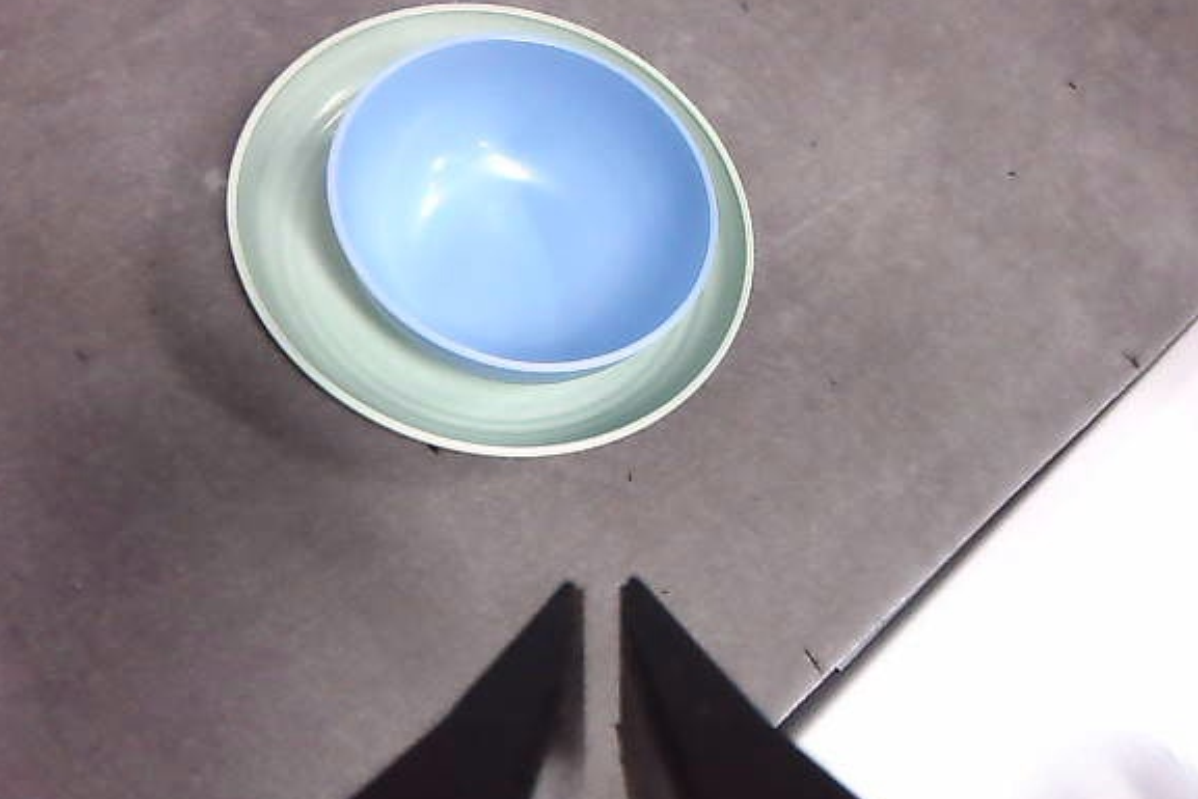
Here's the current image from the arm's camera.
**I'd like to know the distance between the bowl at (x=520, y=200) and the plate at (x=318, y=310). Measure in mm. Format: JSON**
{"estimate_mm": 94}

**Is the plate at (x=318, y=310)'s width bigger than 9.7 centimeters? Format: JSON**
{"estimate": true}

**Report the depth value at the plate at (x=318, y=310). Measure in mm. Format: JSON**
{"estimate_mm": 348}

